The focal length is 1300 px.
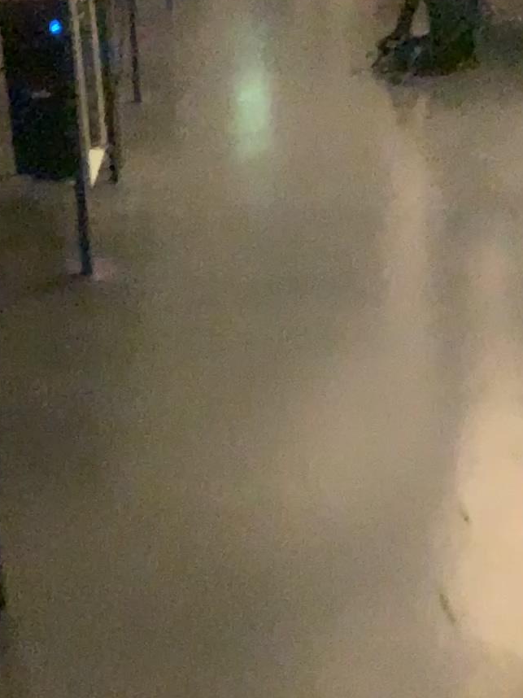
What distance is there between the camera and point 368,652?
2079mm

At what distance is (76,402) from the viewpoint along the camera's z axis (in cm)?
284

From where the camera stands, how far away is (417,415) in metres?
2.78

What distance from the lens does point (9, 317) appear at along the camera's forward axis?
3263 millimetres

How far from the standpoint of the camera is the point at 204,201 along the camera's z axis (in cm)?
398

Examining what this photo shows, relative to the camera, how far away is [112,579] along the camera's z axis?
225 centimetres

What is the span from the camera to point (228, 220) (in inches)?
151

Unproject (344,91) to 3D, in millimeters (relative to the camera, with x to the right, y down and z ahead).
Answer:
(310, -962, 4984)

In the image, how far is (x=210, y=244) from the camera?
3.68m

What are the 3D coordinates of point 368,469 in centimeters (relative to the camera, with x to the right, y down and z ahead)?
(21, 24, 258)

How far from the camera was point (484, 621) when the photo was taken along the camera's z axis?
2.15m
